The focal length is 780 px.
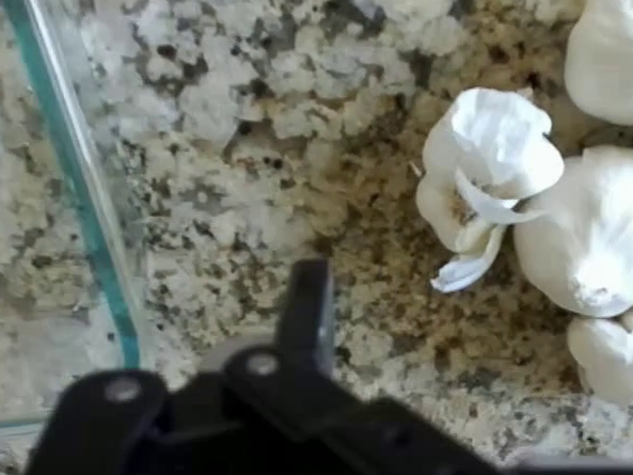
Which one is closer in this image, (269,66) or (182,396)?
(182,396)

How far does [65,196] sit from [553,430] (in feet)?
0.695

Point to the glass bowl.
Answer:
(82, 176)

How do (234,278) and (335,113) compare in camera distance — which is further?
(234,278)

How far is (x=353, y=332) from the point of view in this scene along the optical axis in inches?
12.14

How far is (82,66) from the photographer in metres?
0.283

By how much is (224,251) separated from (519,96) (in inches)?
4.96

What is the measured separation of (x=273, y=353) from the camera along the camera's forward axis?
0.119 m

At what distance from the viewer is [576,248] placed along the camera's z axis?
0.783 ft

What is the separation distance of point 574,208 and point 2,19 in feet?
0.661

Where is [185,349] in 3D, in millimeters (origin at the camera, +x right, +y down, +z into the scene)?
(-52, 45, 321)

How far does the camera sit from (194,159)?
29.1cm

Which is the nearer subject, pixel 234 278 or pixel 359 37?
pixel 359 37

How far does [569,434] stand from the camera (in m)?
0.314

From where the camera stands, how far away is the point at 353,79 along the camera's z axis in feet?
0.893

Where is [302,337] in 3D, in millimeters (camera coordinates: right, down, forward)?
(-2, 16, 126)

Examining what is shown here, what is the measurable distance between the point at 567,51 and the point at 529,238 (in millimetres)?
62

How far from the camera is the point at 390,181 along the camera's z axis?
28.4cm
